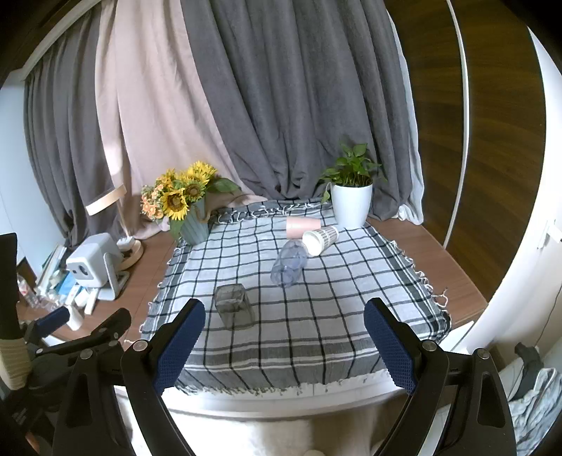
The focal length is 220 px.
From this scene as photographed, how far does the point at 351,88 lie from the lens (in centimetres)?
53.3

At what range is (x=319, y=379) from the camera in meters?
0.398

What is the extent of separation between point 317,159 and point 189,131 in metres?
0.468

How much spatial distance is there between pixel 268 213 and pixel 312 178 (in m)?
0.215

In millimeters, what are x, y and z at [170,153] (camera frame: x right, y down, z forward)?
(-417, -320, 674)

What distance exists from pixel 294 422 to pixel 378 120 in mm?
1237

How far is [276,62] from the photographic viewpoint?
0.550m

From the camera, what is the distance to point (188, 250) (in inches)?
27.48

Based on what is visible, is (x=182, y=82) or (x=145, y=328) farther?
(x=182, y=82)

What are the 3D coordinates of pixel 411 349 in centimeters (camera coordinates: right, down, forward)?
(5.0, 4.3, 6.5)

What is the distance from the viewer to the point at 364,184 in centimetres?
63.5

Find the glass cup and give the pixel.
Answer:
[234,310]

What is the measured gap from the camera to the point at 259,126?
2.149ft

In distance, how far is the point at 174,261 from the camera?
0.654 m

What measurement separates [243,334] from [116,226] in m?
0.883

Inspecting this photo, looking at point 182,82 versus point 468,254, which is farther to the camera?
point 182,82

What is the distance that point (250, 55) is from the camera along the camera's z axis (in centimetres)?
49.1

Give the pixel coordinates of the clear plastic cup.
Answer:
[290,268]

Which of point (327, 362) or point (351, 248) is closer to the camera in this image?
point (327, 362)

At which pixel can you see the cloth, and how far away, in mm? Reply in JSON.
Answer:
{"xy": [316, 309], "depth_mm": 448}
